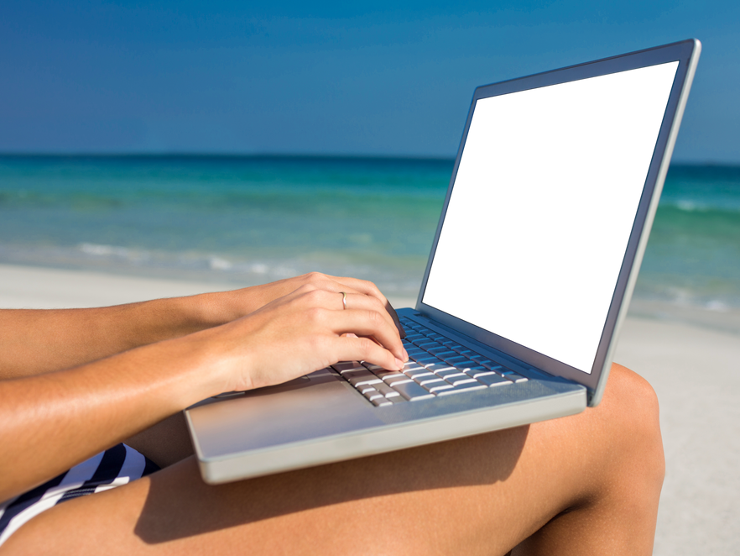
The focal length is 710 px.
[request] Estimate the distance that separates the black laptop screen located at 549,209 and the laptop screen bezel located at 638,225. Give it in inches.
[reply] 4.0
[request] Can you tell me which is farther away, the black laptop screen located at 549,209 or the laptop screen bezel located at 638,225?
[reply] black laptop screen
